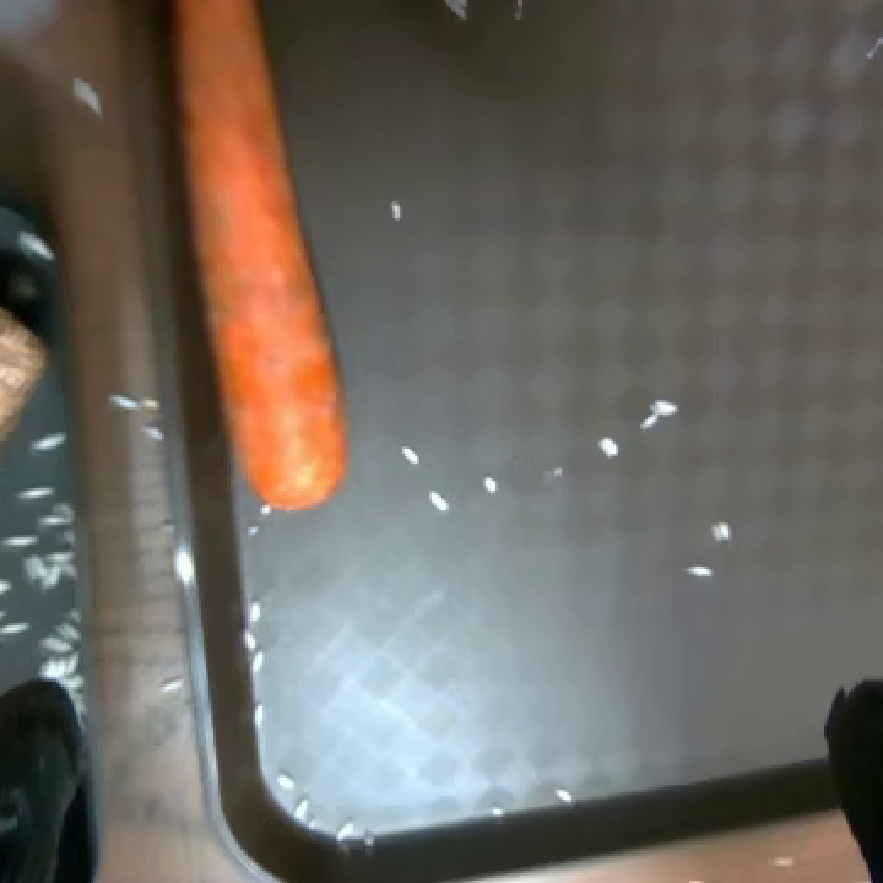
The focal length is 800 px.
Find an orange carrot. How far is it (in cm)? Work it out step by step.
Position in the image: (258, 271)
Opposite edges: (199, 262), (303, 243)
Apparent size = √((303 - 199)² + (262 - 243)²) = 106 px
Physical size ≈ 2.5 cm
Distance from the camera = focal length · physical size / apparent size = 800 · 2.5 / 106 = 18.9 cm
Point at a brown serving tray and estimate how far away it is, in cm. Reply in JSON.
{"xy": [653, 369], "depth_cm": 23.7}
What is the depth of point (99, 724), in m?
0.23
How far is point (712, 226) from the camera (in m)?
0.23
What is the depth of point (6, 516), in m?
0.20
